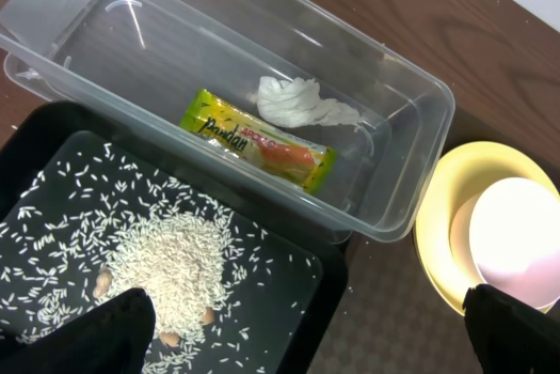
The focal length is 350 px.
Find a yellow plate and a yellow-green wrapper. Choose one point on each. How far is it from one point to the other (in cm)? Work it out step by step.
Yellow plate: pixel (482, 161), depth ≈ 36.8 cm
Yellow-green wrapper: pixel (296, 159), depth ≈ 31.0 cm
Difference across the image ≈ 19.7 cm
Depth difference = 36.8 - 31.0 = 5.8 cm
Total distance = √(difference across the image² + depth difference²) = √(19.7² + 5.8²) = 20.5 cm
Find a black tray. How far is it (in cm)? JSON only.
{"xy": [63, 129], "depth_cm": 28.1}
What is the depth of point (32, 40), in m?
0.28
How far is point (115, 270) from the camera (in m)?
0.28
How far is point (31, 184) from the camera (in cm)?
27.3
